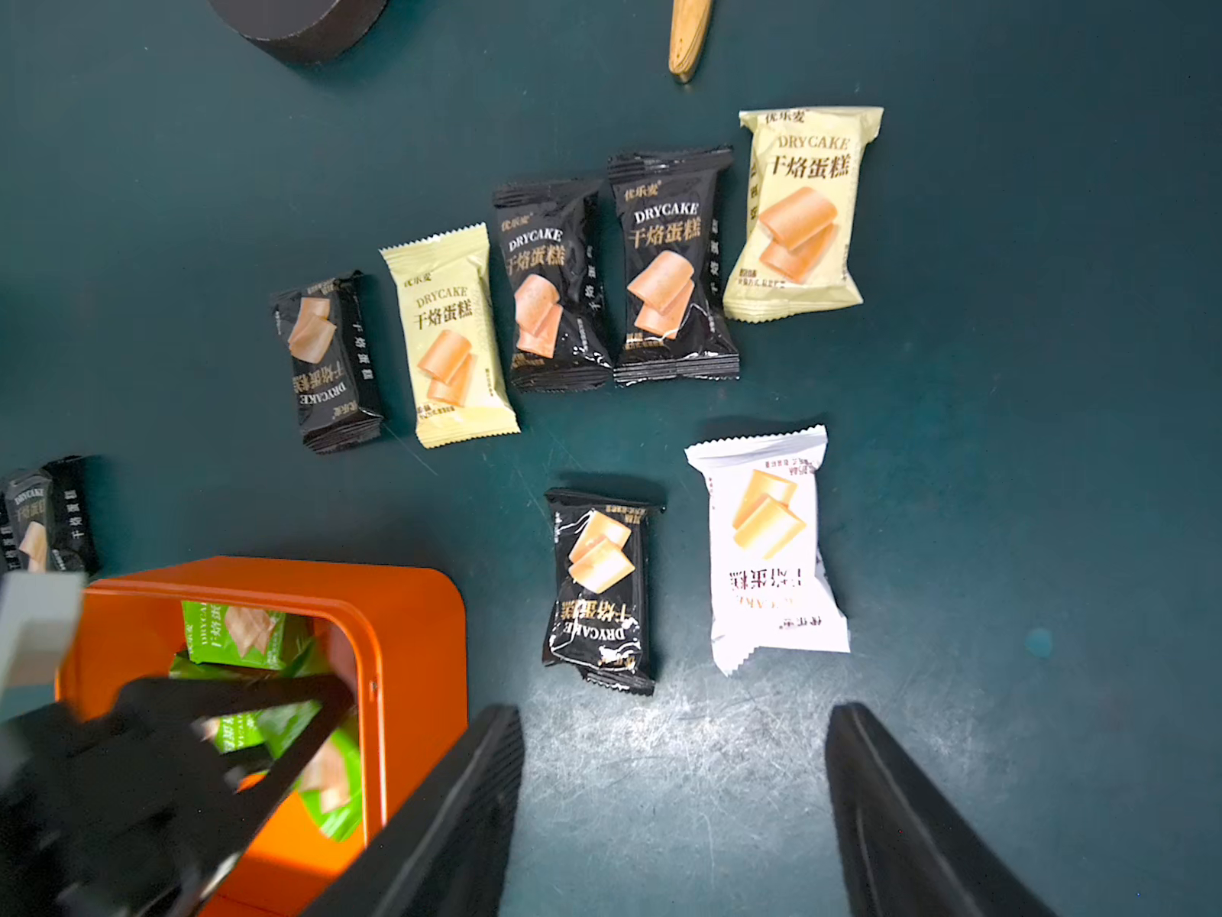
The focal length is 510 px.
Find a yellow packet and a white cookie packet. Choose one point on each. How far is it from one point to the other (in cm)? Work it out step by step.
Yellow packet: pixel (440, 269), depth ≈ 24.6 cm
White cookie packet: pixel (776, 606), depth ≈ 20.5 cm
Gap in the image plane ≈ 20.5 cm
Depth gap = 24.6 - 20.5 = 4.1 cm
Total distance = √(gap in the image plane² + depth gap²) = √(20.5² + 4.1²) = 20.9 cm
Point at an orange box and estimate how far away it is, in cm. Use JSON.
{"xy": [394, 609], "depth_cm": 22.3}
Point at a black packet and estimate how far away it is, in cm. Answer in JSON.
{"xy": [664, 186], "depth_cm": 21.4}
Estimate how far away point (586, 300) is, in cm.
22.6
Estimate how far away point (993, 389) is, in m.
0.198
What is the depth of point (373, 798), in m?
0.207
